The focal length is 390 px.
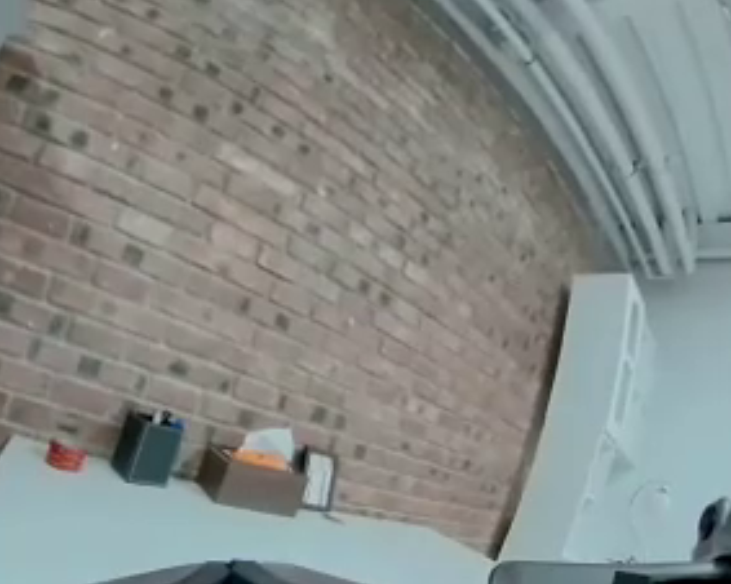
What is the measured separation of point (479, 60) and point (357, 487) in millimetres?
1644

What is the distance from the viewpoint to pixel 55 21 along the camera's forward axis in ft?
1.884

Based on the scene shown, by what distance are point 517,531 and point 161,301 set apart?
1585 millimetres

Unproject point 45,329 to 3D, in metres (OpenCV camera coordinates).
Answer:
(-0.559, 0.049, 0.535)

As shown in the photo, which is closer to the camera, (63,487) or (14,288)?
(63,487)

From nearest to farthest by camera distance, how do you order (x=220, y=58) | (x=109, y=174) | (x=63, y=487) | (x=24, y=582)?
1. (x=24, y=582)
2. (x=63, y=487)
3. (x=109, y=174)
4. (x=220, y=58)

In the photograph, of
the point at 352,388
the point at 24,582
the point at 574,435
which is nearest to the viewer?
the point at 24,582

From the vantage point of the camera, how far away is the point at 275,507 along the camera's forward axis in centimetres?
69.7

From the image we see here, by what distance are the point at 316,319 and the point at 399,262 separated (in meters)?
0.326

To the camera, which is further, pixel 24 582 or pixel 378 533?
pixel 378 533

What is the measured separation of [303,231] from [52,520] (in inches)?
30.77

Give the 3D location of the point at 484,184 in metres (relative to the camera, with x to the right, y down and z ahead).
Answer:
(0.434, -0.386, 1.477)

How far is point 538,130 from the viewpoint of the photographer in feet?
6.138

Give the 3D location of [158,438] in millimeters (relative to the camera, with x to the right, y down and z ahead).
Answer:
(-344, 248, 567)

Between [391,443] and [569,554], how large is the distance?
93.8cm

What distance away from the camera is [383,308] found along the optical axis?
43.01 inches

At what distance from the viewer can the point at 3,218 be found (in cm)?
49.9

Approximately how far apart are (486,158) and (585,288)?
2.436ft

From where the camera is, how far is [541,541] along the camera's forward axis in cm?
136.6

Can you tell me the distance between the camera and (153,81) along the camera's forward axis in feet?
2.336

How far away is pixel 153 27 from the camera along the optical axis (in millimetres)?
718

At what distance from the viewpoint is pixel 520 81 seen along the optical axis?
1755 mm

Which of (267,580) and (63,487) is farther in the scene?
(63,487)
